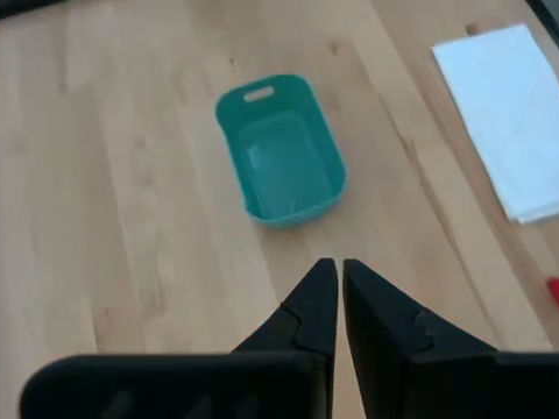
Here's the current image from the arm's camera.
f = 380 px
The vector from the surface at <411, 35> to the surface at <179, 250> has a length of 15.2 inches.
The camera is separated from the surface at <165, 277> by 15.9 inches.
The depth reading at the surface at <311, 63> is 18.6 inches.
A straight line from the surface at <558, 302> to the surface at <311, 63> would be 14.8 inches long.
